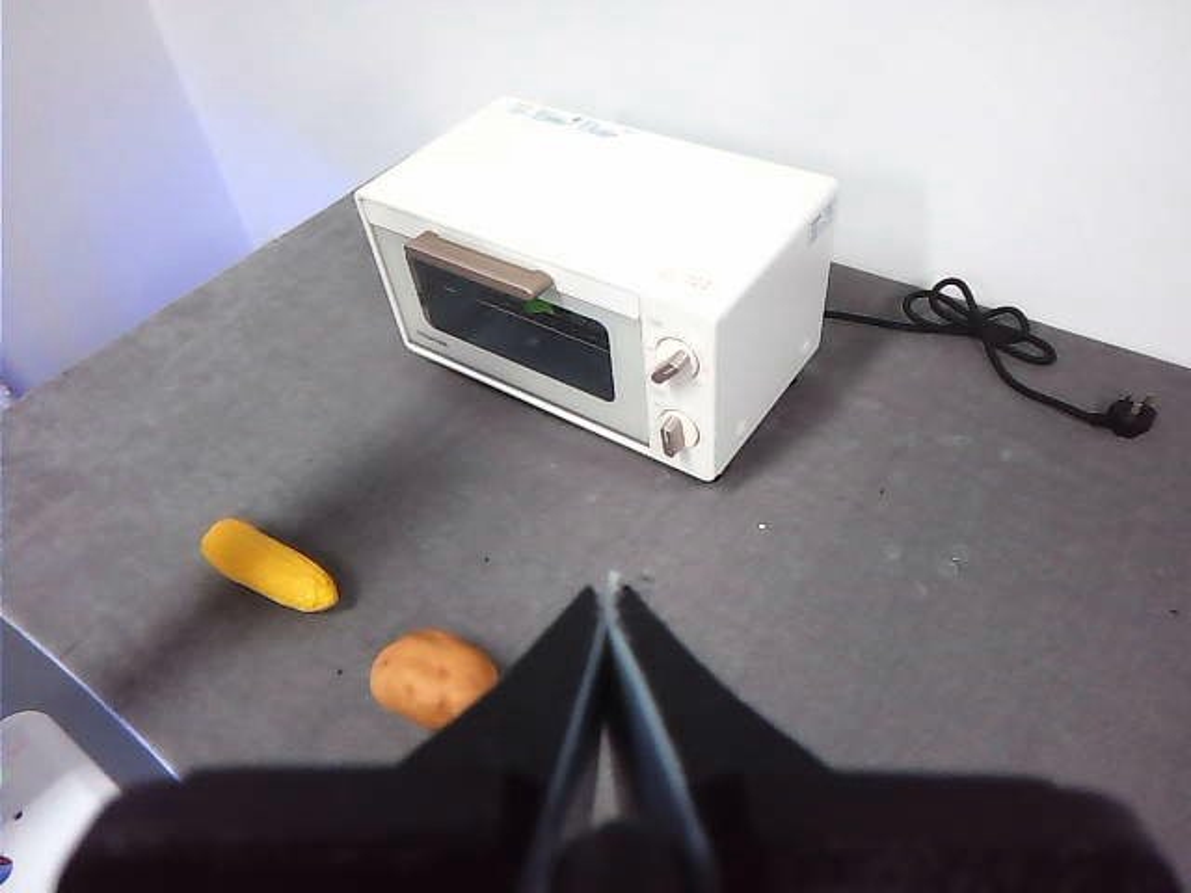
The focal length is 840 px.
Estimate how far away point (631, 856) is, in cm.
11.1
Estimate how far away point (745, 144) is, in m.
0.89
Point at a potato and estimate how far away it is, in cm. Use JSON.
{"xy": [432, 678], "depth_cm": 56.7}
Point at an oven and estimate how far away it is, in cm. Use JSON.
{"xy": [615, 207], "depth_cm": 67.7}
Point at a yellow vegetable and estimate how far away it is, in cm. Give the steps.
Pixel: (268, 562)
Edges: (257, 593), (284, 544)
Span in the image = √((284 − 257)² + (593 − 544)²) = 56 px
Physical span ≈ 4.2 cm
Distance from the camera = focal length × physical span / span in the image = 840 × 4.2 / 56 = 63.0 cm
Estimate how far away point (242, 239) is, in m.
1.66
